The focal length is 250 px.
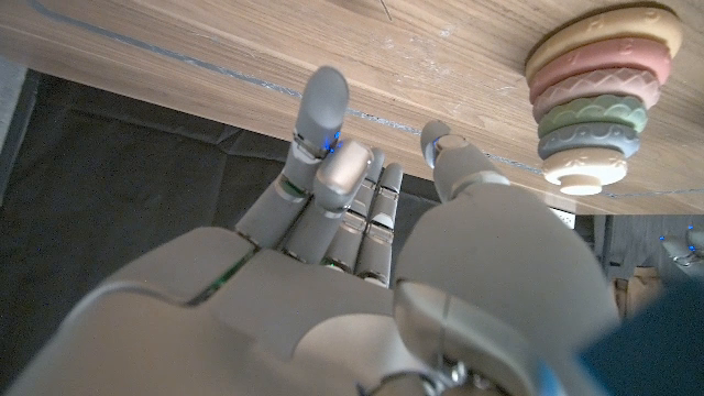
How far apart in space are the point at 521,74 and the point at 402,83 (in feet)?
0.41

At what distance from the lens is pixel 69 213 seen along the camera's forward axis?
1.645 ft

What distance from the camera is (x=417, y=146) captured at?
492 mm

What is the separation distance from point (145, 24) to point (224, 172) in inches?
12.40

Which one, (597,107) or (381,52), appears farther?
(381,52)

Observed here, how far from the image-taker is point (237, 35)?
10.71 inches

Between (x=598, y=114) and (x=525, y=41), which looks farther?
(x=525, y=41)

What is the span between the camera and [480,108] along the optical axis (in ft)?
1.05

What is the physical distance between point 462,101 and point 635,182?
418mm

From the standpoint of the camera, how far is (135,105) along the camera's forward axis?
0.53 metres

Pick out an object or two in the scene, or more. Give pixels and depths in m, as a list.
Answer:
- disks (594, 92): 0.184 m

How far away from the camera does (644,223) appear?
1426 mm

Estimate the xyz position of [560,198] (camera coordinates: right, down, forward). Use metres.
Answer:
(0.539, -0.020, 0.648)

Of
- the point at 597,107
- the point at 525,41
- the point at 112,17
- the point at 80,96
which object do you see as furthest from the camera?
the point at 80,96

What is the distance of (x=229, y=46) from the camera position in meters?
0.29

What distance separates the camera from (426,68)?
10.53 inches

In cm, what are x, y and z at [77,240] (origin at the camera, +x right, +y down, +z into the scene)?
(-56.8, 6.3, 50.1)

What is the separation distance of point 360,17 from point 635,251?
2071mm
